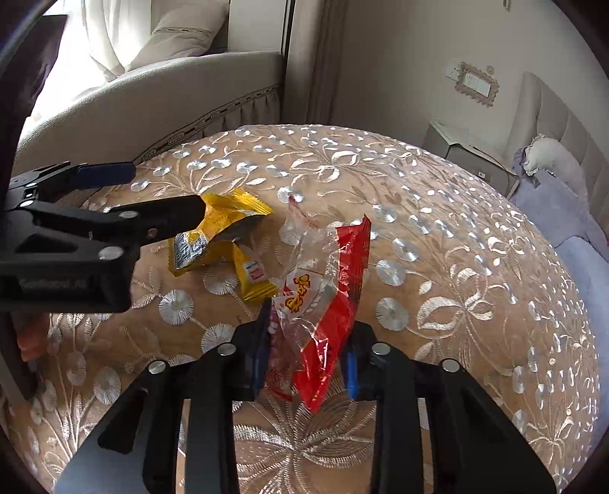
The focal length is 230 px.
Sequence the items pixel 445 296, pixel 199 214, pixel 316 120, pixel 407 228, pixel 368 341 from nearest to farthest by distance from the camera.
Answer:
pixel 368 341 < pixel 199 214 < pixel 445 296 < pixel 407 228 < pixel 316 120

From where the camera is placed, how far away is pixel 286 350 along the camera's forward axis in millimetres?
94

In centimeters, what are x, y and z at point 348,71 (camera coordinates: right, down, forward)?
(23.1, -93.6, 95.0)

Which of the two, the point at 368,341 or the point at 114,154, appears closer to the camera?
the point at 368,341

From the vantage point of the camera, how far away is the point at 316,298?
97 millimetres

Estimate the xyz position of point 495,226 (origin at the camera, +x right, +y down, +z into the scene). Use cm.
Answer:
(24.9, -3.0, 23.0)

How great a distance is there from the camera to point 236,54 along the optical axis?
42.7cm

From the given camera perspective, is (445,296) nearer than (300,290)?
No

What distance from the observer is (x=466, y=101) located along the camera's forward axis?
87.2cm

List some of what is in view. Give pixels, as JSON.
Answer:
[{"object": "pillow", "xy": [178, 34]}, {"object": "cushioned window seat", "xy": [152, 99]}]

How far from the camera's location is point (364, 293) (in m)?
0.151

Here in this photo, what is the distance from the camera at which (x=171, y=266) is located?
12.9 centimetres

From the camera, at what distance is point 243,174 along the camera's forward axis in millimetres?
226

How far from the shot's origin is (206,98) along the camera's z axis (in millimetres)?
376

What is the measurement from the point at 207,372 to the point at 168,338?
7.1 centimetres

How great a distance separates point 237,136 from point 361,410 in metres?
0.328

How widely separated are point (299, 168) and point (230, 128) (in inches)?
14.98

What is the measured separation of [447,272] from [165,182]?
28.3cm
